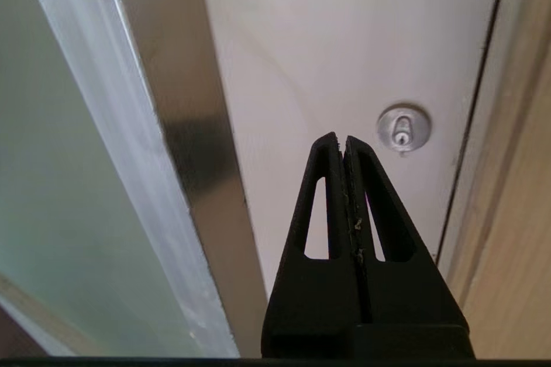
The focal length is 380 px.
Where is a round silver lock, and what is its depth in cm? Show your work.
Location: (405, 126)
Opposite edges: (378, 136), (429, 119)
Size in pixels = sqrt((429 - 378)^2 + (136 - 119)^2) = 54 px
Actual size: about 5.0 cm
Depth = focal length * actual size / size in pixels = 380 * 5.0 / 54 = 35.2 cm
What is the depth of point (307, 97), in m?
0.371
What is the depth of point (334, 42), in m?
0.330
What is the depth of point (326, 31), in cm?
32.6
